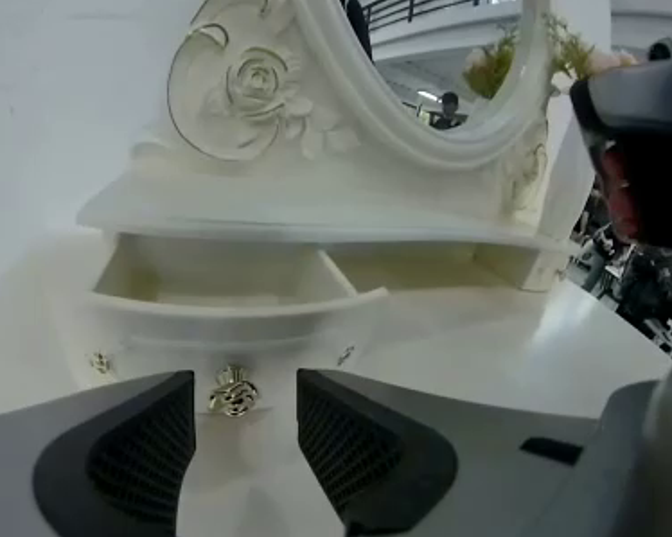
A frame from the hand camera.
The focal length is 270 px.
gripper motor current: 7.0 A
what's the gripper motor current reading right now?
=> the gripper motor current is 7.0 A.
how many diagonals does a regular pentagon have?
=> a regular pentagon has five diagonals.
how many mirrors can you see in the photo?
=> there is one mirror.
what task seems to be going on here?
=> the gripper seems to be opening or closing a small drawer on a white dressing table.
Less than 200 millimeters between the lens and the point at (259,135)? Answer yes or no.
=> No.
between the point at (351,200) and the carved scroll at (248,87) which is further from camera
=> point at (351,200)
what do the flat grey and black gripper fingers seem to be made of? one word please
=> plastic
Depth reading at the point at (200,8)? Give it in mm. Just the number.
=> 159
